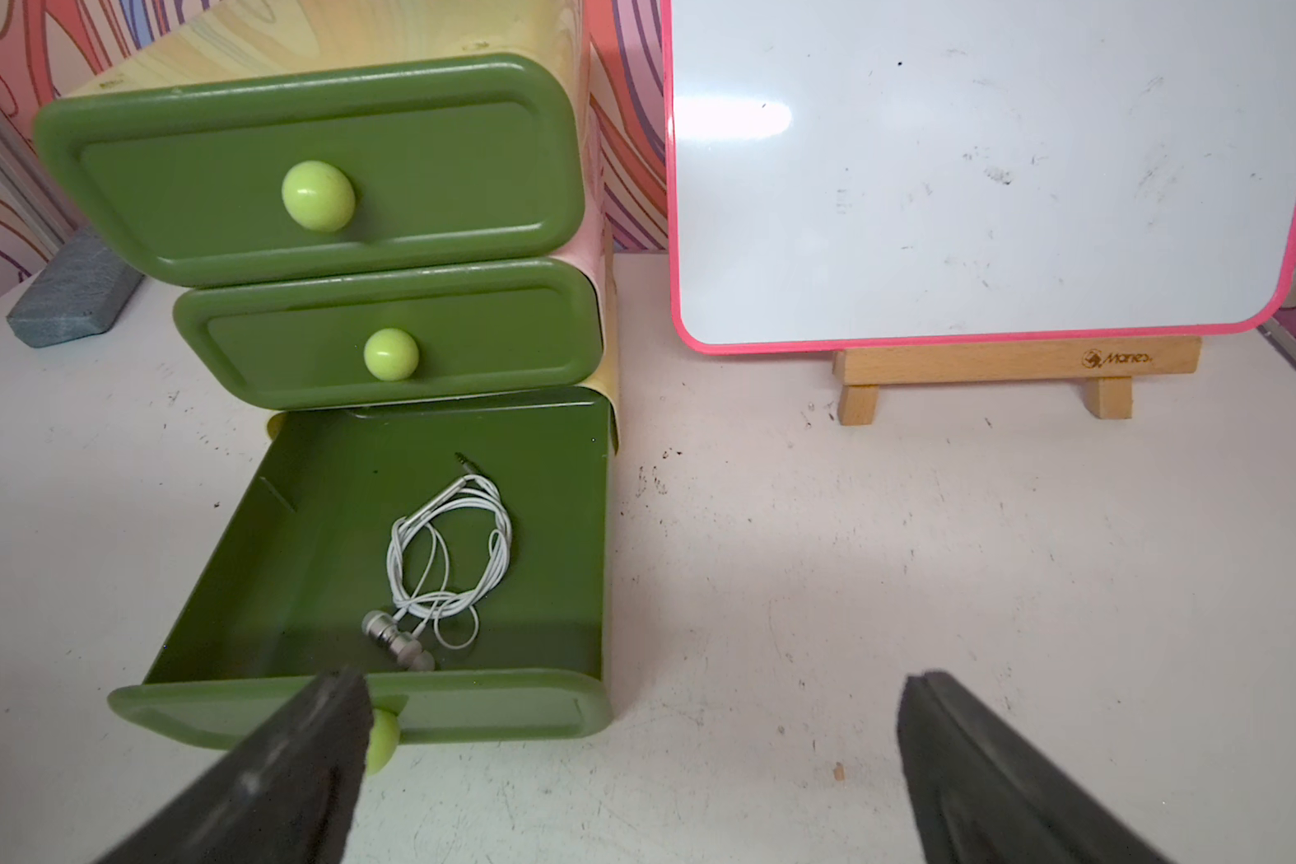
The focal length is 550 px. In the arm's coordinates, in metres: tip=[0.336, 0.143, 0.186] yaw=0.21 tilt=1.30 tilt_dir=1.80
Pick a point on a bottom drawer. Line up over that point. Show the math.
Bottom drawer: pixel (224, 566)
Spot straight below the gripper: below the picture
Offset right in the picture ≈ -0.225 m
Offset up in the picture ≈ 0.115 m
Picture right, in the arm's axes = (cos(yaw), sin(yaw)) = (cos(0.21), sin(0.21)) = (0.978, 0.208)
Picture up, in the arm's axes = (-sin(yaw), cos(yaw)) = (-0.208, 0.978)
Move = offset right × picture right + offset up × picture up = -0.225 × (0.978, 0.208) + 0.115 × (-0.208, 0.978) = (-0.244, 0.066) m
Target = tip + move = (0.336, 0.143) + (-0.244, 0.066) = (0.092, 0.209) m
Length of the move = √((-0.244)² + 0.066²) = 0.253 m
Already lined up (within 0.02 m)? 0.253 ≥ 0.02, so no
